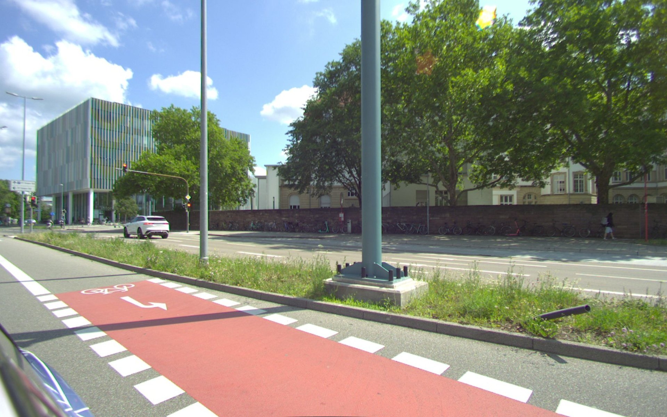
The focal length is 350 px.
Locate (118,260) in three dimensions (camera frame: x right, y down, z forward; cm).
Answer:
(-614, 151, 1013)

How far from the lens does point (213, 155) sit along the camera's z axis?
4497cm

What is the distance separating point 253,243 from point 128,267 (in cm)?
1459

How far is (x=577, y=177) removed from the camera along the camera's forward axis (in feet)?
155

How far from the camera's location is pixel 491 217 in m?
25.4

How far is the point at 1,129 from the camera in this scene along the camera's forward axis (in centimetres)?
4925

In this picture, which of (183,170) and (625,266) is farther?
(183,170)

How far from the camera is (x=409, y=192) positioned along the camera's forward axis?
37.0 m

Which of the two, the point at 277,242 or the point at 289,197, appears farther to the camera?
the point at 289,197

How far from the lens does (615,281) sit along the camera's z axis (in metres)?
8.04

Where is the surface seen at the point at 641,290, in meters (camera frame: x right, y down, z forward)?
(6.44, 1.65, 7.13)

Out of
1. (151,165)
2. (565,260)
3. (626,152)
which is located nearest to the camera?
(565,260)

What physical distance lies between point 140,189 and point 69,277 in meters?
39.1

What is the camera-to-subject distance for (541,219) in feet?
79.0

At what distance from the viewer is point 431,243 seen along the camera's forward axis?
816 inches

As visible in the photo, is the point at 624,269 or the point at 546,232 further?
the point at 546,232

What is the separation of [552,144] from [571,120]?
7593 millimetres

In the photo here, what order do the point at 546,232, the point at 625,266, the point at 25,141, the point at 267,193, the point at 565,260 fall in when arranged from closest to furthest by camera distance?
the point at 625,266, the point at 565,260, the point at 546,232, the point at 25,141, the point at 267,193

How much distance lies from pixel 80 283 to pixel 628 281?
41.4ft

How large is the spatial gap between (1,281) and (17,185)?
30.6 metres

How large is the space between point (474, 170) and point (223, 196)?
33914 mm

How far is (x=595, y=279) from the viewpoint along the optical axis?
8.44 m

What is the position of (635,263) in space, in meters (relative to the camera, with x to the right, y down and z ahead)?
(11.23, 1.99, 12.65)
